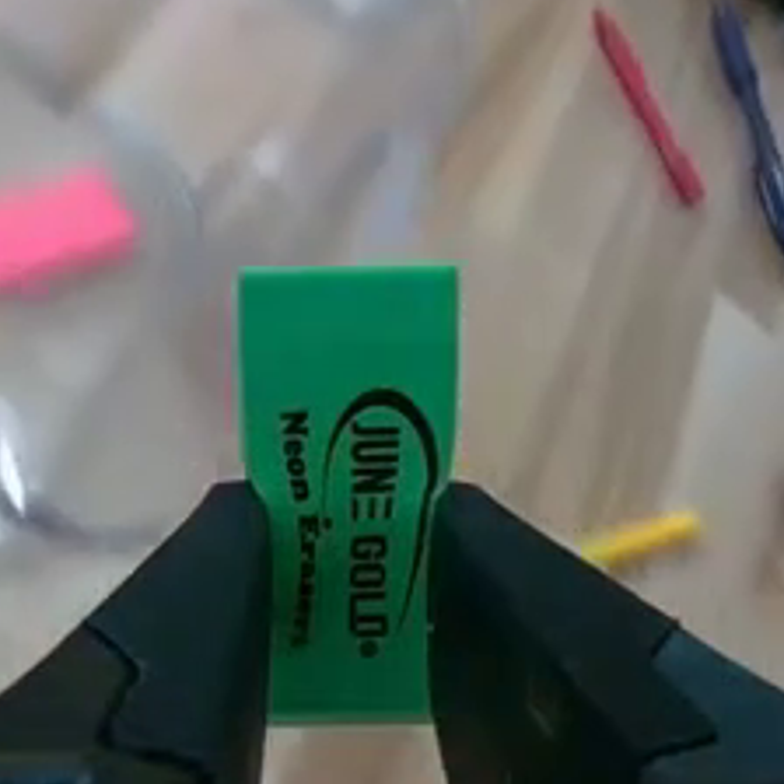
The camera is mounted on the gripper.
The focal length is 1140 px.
- If a grayscale depth render shows close things white and distant things black, which would be blacker, the small green rectangular eraser located at <348, 495> or the pink stubby eraser located at <43, 232>?
- The pink stubby eraser.
- In a mirrored, selfie-style preview of this shot, which way from the pink stubby eraser located at <43, 232> is the small green rectangular eraser located at <348, 495>: left or right?
- Left.
- If paper is unrolled rightward across the image from beyond both, which of the small green rectangular eraser located at <348, 495> or the pink stubby eraser located at <43, 232> vanishes under it first?
- The pink stubby eraser.
